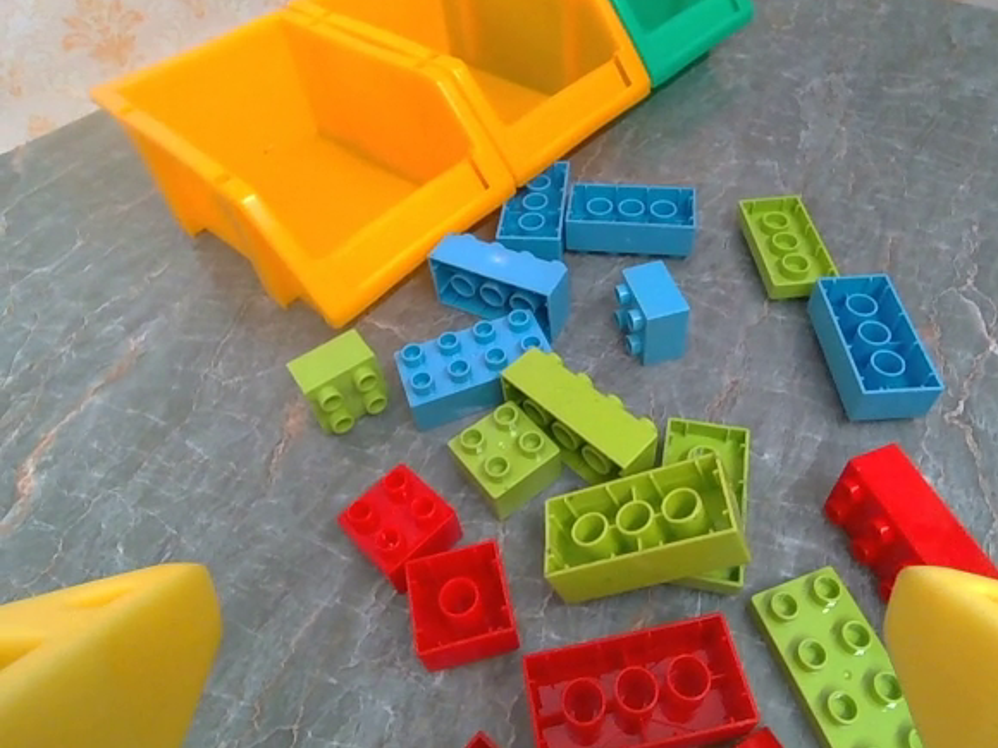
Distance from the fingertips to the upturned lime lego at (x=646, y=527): 13.1 cm.
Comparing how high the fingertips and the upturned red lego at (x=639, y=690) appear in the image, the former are higher.
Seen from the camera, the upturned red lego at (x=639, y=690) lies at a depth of 20.4 cm.
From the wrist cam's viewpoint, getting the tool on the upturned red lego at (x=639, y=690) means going down.
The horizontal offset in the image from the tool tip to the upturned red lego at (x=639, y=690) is 2.7 cm right.
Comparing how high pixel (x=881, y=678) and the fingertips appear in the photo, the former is lower.
